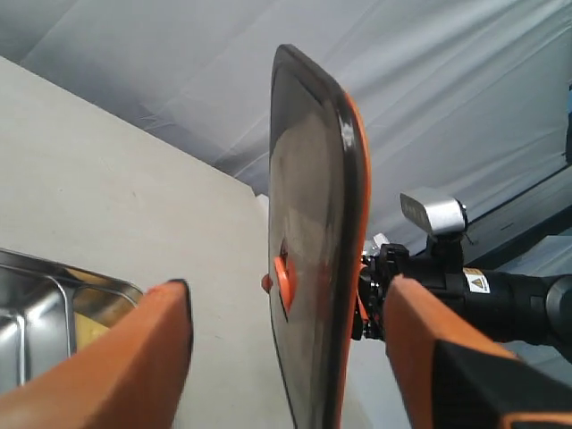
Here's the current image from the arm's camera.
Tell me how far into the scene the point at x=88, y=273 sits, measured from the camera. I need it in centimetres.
Depth: 40.2 centimetres.
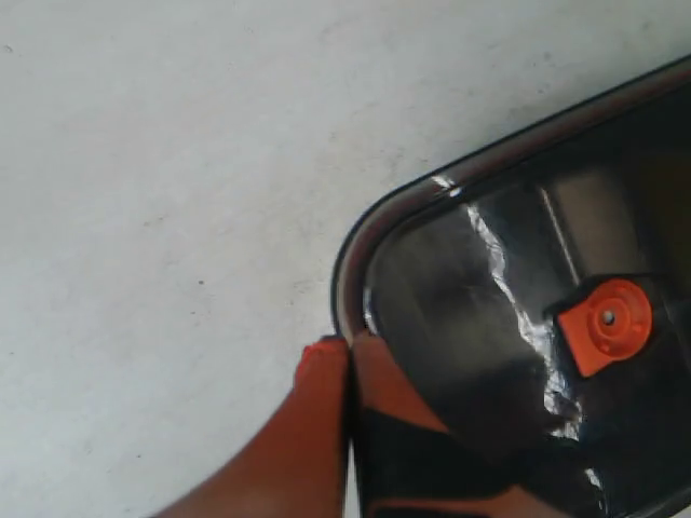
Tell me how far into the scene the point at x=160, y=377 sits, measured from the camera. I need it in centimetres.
Depth: 24.2 centimetres.
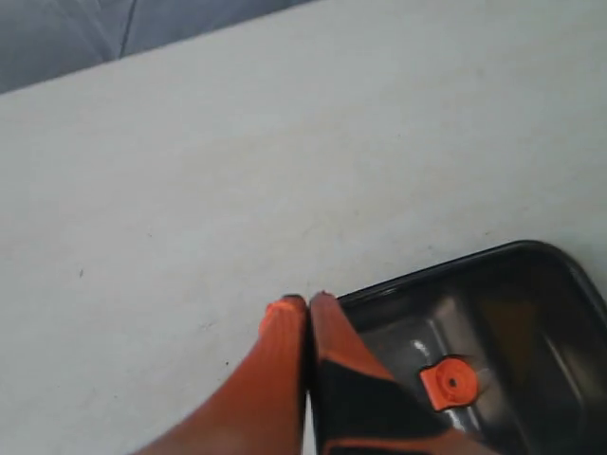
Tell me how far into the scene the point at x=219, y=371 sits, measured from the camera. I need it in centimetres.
Depth: 36.9 centimetres.
